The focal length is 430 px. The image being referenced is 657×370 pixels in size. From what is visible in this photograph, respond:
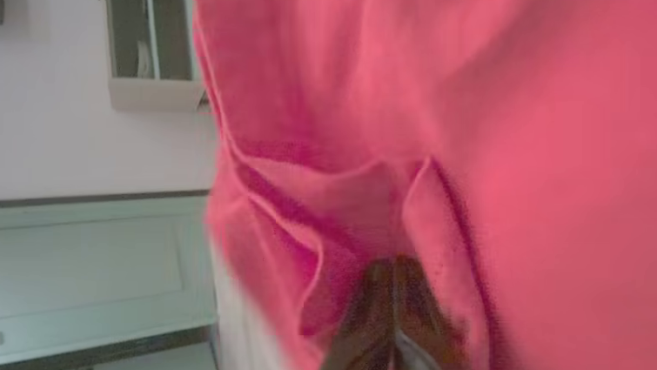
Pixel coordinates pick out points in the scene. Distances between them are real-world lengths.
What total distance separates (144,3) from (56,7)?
43.7 cm

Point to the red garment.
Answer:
[613, 151]

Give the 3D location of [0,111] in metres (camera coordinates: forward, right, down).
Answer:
(2.021, -1.383, -0.301)

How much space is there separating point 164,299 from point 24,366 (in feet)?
2.901

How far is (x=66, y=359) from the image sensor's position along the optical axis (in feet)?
9.289

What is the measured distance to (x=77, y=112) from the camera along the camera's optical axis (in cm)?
213.0

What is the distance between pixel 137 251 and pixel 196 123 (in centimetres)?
111.5

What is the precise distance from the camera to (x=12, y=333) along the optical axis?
2609mm

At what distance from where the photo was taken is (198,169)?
7.554 ft

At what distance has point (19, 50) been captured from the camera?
6.784ft

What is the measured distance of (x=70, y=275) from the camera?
276.7cm

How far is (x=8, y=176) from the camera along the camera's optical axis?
2.012 metres

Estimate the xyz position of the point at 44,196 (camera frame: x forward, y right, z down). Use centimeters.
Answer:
(205.4, -124.4, 5.8)

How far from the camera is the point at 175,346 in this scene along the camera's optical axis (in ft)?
10.140

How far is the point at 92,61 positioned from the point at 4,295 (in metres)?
1.503
